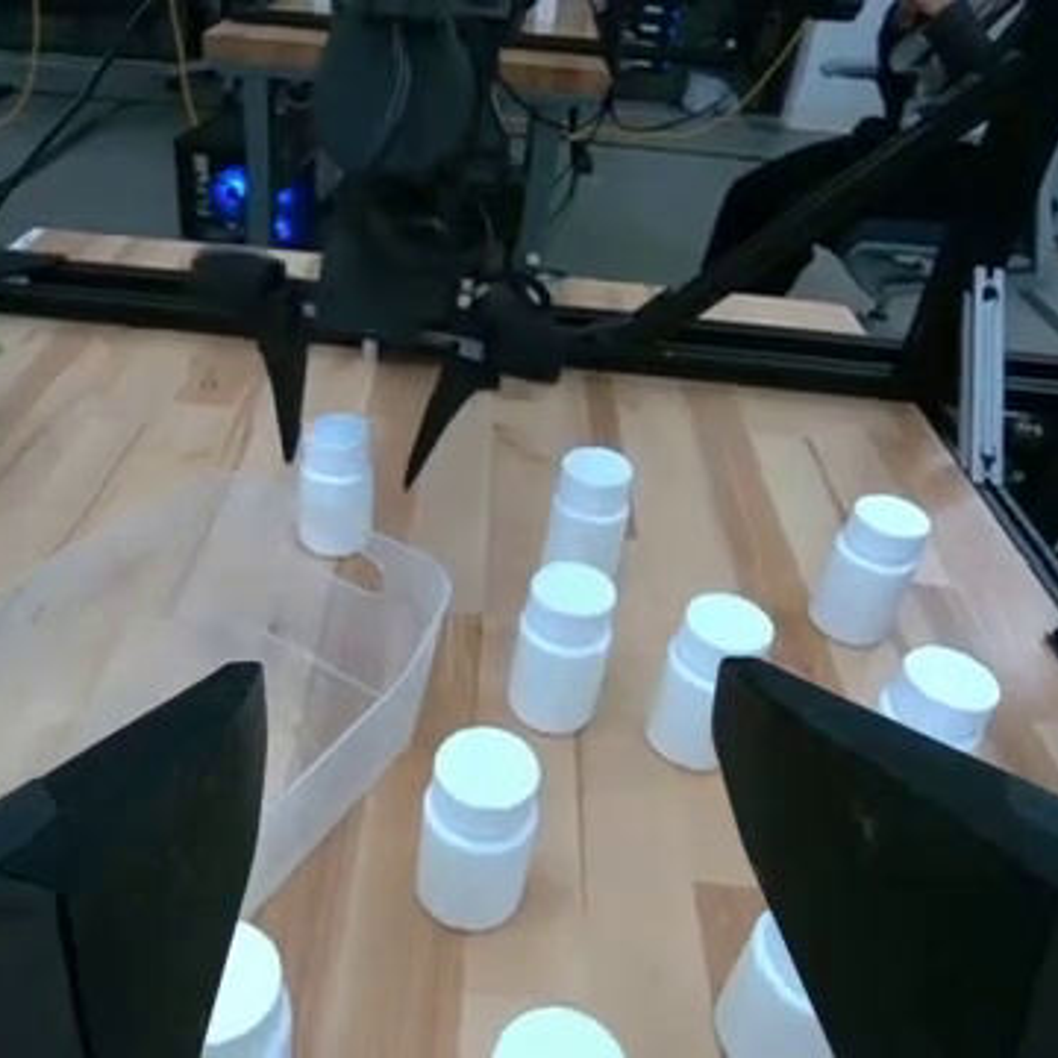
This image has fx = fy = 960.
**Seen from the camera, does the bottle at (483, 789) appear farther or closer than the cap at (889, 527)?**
Closer.

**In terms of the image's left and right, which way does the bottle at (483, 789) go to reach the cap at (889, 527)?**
Right.

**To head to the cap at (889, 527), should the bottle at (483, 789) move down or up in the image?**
Up.

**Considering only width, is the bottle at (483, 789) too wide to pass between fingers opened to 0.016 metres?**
Yep.

